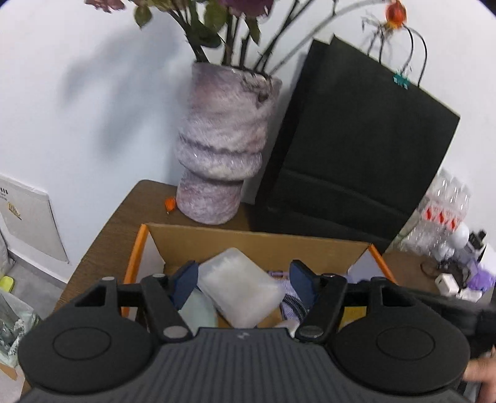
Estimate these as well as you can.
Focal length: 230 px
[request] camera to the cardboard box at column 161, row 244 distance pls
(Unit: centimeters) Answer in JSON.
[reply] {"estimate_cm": 25.6}
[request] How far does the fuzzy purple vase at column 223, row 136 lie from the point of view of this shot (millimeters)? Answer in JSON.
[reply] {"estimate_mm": 270}
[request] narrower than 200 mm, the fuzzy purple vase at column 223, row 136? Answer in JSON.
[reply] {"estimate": true}
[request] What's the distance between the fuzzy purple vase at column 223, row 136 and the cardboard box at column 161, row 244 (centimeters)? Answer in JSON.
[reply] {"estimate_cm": 14.8}
